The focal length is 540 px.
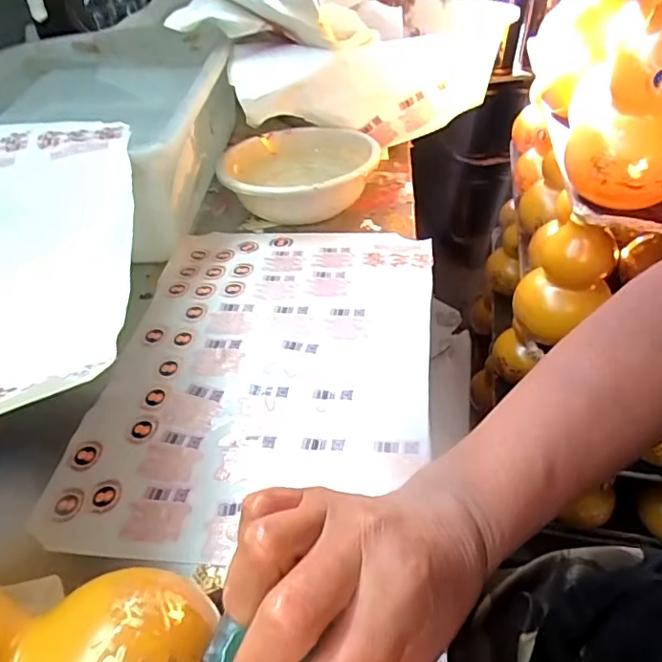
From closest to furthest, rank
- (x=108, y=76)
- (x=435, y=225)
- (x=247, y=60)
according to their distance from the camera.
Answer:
(x=247, y=60)
(x=108, y=76)
(x=435, y=225)

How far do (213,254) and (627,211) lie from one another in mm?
411

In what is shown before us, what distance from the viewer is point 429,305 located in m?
0.514

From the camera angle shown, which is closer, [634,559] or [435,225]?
[634,559]

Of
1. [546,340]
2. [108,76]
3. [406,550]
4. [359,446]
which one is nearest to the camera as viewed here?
[406,550]

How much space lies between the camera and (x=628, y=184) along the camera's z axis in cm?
44.3

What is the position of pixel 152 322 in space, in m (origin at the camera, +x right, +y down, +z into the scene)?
(-0.170, -0.008, 0.518)

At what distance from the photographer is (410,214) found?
0.639 metres

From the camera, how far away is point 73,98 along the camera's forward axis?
864mm

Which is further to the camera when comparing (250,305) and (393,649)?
(250,305)

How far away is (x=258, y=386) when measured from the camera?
0.455 meters

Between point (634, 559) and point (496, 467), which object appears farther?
point (634, 559)

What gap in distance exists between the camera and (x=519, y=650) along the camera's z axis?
37.2cm

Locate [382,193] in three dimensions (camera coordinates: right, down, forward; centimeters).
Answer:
(6.5, -17.4, 68.7)

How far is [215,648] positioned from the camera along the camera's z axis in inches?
7.78

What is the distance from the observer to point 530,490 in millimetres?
247

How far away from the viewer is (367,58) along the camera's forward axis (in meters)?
0.680

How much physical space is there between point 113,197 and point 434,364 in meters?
0.936

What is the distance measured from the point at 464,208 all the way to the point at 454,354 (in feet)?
1.413

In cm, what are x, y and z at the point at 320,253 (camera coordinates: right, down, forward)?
(-1.1, -8.3, 58.8)

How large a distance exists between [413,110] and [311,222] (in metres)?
0.203

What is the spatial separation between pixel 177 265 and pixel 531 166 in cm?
57.4

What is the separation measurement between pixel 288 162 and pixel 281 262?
19.8cm
